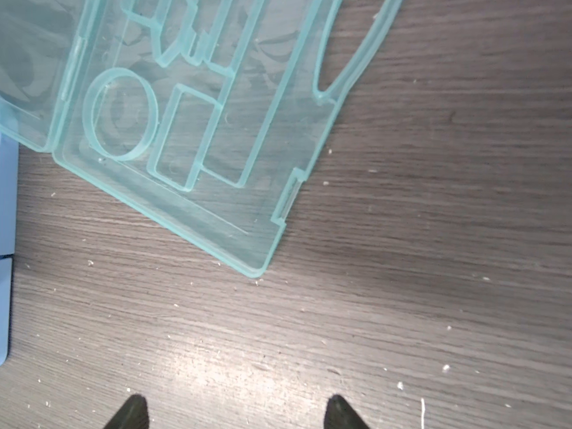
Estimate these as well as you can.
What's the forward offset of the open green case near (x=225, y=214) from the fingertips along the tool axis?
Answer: About 9.2 centimeters, forward only.
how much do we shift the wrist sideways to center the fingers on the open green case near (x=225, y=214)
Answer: Approximately 1.3 centimeters left.
